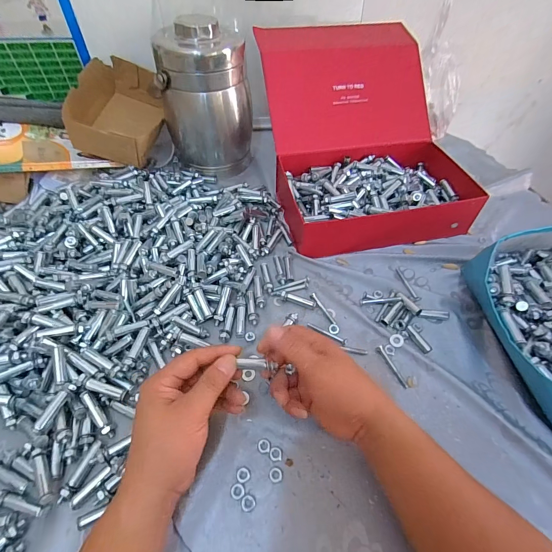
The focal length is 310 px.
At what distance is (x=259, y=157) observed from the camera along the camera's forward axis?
2.204 ft

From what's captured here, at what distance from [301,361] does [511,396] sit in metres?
0.27

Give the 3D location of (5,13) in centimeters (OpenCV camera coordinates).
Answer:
(-47.6, -46.1, 54.3)

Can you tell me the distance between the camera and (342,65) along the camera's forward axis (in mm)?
562

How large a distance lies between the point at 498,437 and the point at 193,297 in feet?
1.27

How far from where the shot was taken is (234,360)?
296 mm

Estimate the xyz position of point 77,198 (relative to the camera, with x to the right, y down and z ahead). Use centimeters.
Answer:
(-33.0, -12.9, 51.4)

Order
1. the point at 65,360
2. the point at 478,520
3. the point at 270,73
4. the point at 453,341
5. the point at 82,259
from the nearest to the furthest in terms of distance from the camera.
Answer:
the point at 478,520, the point at 65,360, the point at 453,341, the point at 82,259, the point at 270,73

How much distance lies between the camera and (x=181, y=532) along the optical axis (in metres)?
0.28

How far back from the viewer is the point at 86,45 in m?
0.60

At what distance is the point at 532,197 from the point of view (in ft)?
1.96

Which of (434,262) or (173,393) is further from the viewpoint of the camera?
(434,262)

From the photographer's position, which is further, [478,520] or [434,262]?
[434,262]

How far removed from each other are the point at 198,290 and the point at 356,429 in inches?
9.97

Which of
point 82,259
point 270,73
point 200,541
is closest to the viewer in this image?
point 200,541

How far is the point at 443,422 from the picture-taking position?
349 millimetres

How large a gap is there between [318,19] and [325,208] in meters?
0.44

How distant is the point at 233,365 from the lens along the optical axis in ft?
0.96

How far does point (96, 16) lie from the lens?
22.55 inches

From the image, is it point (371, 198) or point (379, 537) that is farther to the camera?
point (371, 198)

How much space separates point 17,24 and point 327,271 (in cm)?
70.9

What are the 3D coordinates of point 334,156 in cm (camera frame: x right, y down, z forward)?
(10.6, -21.5, 55.8)

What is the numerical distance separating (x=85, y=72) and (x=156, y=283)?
463 millimetres
